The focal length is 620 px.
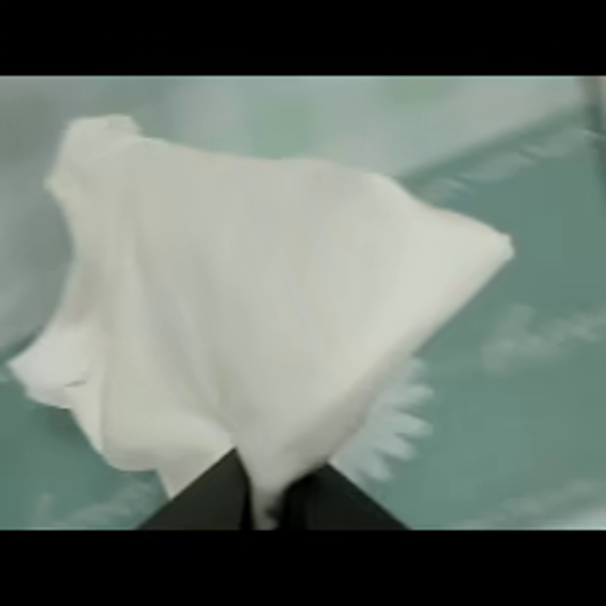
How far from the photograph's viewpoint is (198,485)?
0.154 m

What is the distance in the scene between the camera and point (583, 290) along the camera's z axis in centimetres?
37.4

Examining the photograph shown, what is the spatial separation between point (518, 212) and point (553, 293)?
0.178 ft

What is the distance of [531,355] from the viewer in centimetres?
38.0

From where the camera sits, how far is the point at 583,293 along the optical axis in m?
0.374

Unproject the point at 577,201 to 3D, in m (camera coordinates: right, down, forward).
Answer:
(0.189, -0.081, 0.374)

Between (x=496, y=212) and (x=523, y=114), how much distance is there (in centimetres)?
6.0

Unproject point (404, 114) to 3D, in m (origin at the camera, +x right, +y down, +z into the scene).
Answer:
(0.090, -0.141, 0.395)

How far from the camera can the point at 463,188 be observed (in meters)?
0.390

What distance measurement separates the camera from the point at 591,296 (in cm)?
37.3

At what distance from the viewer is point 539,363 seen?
378mm

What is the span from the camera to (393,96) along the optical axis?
0.394 metres

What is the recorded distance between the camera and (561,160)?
375 millimetres

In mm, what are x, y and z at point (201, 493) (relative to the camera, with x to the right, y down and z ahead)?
(-15, 38, 149)
